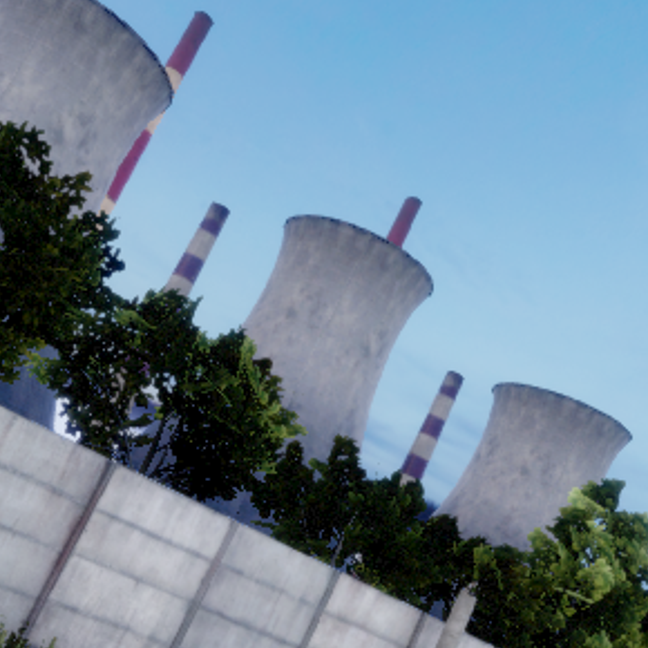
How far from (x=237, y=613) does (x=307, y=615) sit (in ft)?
5.87

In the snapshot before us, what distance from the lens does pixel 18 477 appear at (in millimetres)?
12085

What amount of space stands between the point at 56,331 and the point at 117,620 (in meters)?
7.99

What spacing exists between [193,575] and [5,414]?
5.09 metres

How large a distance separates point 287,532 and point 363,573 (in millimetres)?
2546

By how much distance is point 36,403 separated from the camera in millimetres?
73627

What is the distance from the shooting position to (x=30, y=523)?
12.2m

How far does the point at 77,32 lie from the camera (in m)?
76.6

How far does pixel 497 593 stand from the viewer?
73.9 feet

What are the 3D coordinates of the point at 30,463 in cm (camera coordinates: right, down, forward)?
(-535, 254, 1219)

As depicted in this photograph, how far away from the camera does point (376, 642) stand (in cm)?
1692

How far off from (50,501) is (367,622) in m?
8.26

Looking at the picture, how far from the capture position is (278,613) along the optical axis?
15.3 m

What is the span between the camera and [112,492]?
13.1 m

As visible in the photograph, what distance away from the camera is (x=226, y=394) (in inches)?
751

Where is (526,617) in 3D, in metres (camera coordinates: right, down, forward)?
(6.09, 9.21, 23.07)

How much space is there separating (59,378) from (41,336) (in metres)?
4.27

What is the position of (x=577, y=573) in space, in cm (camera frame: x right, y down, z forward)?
(824, 841, 2511)
